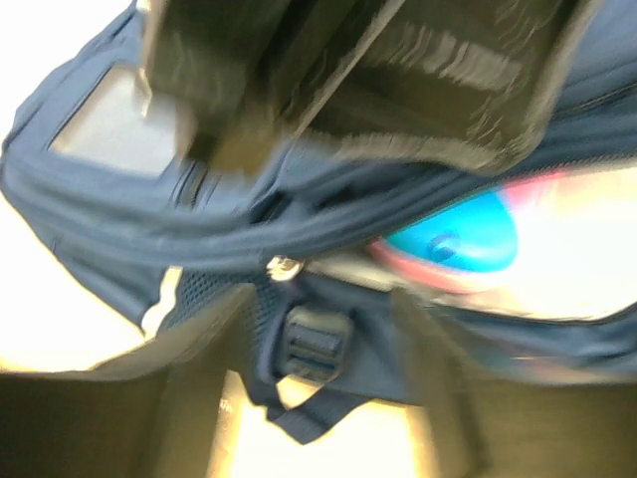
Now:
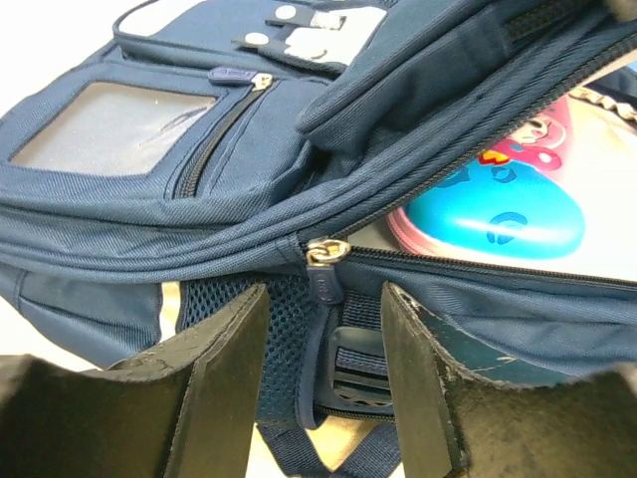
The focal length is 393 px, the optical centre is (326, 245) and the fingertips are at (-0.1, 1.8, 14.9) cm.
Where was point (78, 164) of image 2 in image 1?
[104, 155]
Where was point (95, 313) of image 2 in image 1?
[113, 271]
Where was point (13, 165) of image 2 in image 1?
[53, 150]
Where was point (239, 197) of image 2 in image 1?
[225, 216]
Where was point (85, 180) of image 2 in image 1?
[109, 176]
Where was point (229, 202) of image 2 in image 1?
[217, 219]
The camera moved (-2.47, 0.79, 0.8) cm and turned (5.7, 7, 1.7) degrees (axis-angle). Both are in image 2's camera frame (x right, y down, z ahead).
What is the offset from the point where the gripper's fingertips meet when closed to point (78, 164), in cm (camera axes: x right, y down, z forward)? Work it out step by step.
Same point in image 1: (104, 155)
Lens distortion: small
Without the rotation = (104, 155) rotated by (-5.7, -7, -1.7) degrees = (38, 198)
Disparity in x = 38 - 78 = -40 px
Pixels from centre = 38 - 326 = -288 px
Depth = (focal length · move right - pixels from centre · move ahead) / disparity = (393 · (-2.47) - (-288) · 0.8) / (-40) = (-970.71 - (-230.4)) / (-40) = -740.31 / (-40) = 18.5 cm
Right of the camera ≈ -11.9 cm
Down from the camera ≈ -3.8 cm
Offset = (right, down, depth) - fingertips = (-11.9, -3.8, 18.5) - (-0.1, 1.8, 14.9) = (-11.8, -5.6, 3.6) cm
Between the fingers? no
